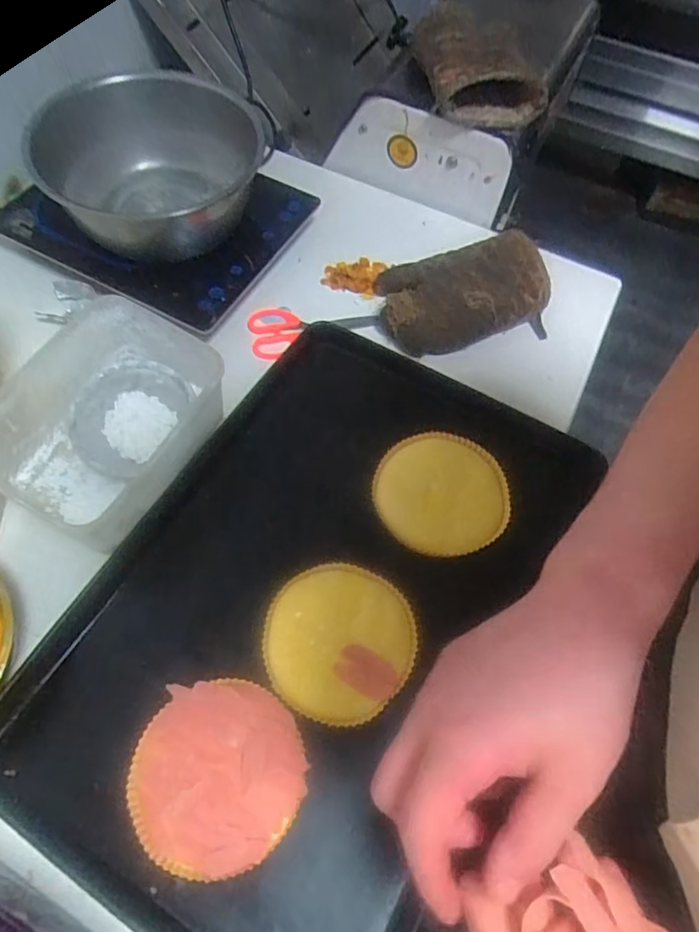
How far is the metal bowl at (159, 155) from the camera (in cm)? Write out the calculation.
Opposite edges: (22, 147), (266, 147)
True size ≈ 30.0 cm
Apparent size = 266 - 22 = 244 px
Focal length ≈ 550 px
Depth = focal length · true size / apparent size = 550 · 30.0 / 244 = 67.6 cm
